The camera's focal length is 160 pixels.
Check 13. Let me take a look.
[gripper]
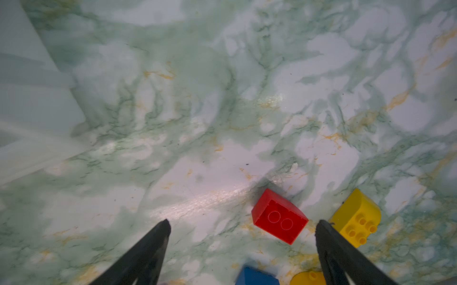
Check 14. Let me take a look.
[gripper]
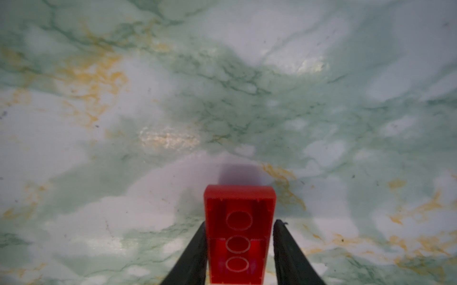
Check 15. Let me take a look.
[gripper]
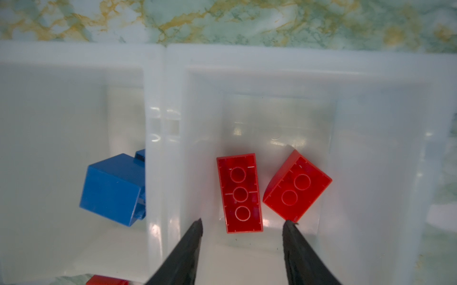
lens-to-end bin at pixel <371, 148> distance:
91 mm
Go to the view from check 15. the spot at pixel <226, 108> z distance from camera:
146 mm
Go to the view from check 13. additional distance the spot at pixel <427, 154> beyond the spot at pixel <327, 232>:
100 mm
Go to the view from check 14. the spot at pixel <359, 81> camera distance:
73 mm
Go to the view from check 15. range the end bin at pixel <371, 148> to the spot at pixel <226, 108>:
106 mm
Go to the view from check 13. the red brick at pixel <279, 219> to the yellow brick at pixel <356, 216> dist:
85 mm
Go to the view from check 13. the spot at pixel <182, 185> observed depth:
168 mm
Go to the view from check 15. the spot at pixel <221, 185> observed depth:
132 mm
